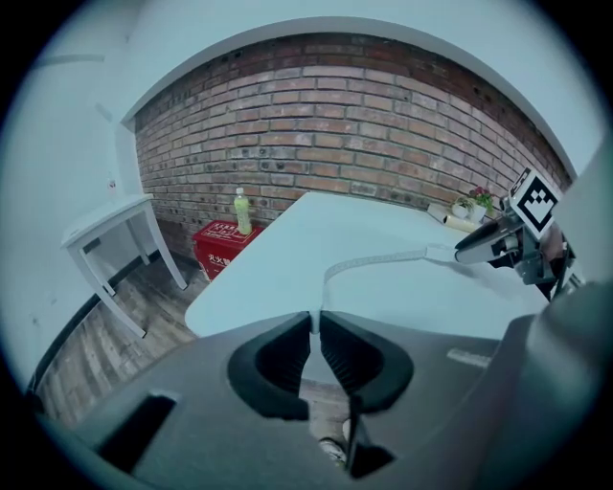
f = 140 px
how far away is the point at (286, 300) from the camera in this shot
15.5cm.
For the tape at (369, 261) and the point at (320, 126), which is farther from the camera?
The point at (320, 126).
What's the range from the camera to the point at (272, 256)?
22.0cm.
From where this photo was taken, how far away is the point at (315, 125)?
47.0cm.
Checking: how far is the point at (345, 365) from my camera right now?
7.5cm.
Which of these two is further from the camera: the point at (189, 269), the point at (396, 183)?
The point at (189, 269).
